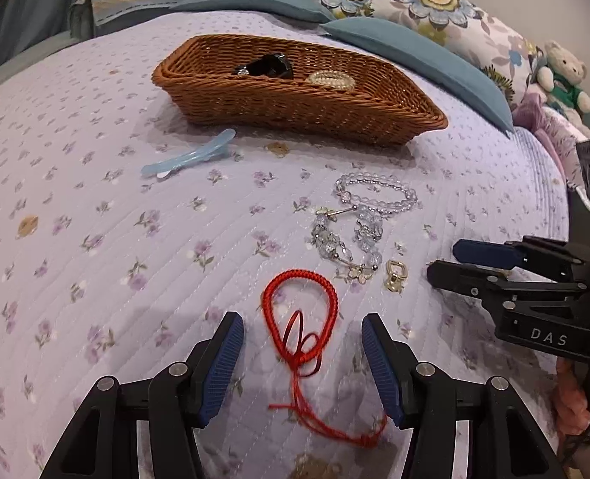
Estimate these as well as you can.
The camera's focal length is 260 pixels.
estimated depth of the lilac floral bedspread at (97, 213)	5.4in
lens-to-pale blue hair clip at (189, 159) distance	7.2in
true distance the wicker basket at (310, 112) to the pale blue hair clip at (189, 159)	4.4in
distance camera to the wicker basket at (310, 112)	8.5in
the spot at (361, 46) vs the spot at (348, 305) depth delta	18.0in
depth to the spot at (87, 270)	4.4in
